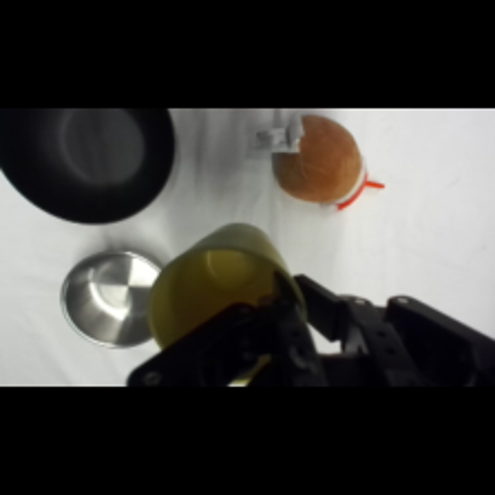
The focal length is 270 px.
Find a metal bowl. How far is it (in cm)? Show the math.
Position in the image: (104, 297)
Endpoints: (101, 344), (115, 252)
Size in the image = √((115 - 101)² + (344 - 252)²) = 93 px
Real size ≈ 12.4 cm
Distance = focal length × real size / size in the image = 270 × 12.4 / 93 = 36.0 cm
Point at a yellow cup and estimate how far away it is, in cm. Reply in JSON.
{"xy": [237, 264], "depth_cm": 21.2}
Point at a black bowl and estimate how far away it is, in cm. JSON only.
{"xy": [80, 166], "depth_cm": 32.9}
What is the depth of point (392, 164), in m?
0.396
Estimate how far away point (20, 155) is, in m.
0.287
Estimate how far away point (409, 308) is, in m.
0.114
